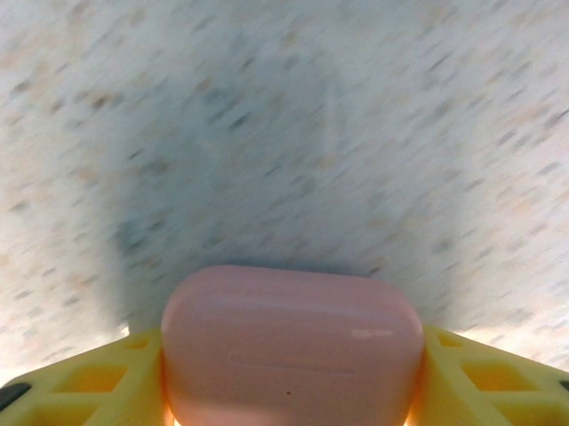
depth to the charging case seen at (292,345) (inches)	2.9
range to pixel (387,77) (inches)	3.2
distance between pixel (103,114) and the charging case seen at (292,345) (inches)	2.6
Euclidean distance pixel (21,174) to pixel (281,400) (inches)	3.1
